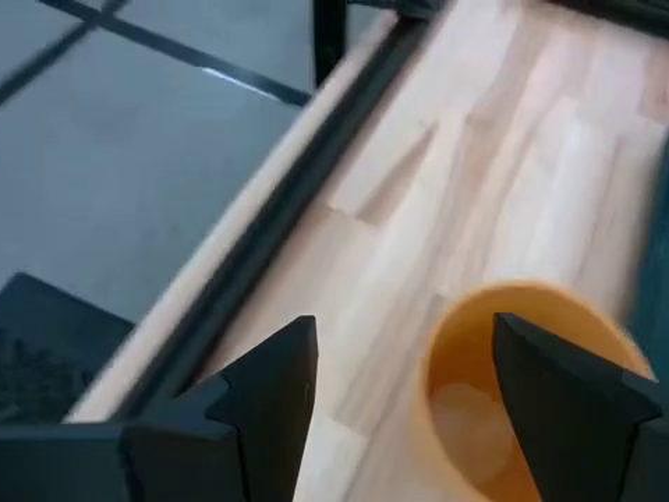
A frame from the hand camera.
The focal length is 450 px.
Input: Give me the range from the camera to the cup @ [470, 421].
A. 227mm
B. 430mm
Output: A.
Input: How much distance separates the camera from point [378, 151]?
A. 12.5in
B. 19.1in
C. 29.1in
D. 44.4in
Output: A.
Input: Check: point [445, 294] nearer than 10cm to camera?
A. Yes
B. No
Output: B.
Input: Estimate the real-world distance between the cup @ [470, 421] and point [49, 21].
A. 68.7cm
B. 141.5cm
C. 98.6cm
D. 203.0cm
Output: D.
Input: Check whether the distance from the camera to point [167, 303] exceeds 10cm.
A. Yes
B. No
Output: A.
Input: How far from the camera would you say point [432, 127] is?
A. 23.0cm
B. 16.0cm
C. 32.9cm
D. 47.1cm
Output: C.
